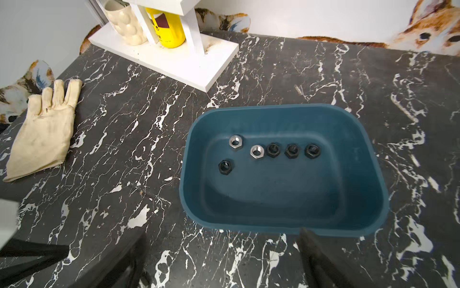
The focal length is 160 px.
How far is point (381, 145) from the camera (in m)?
0.27
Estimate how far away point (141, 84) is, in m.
0.41
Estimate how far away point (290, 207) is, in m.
0.24
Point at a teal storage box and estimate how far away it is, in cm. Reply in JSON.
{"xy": [286, 219], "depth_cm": 23.6}
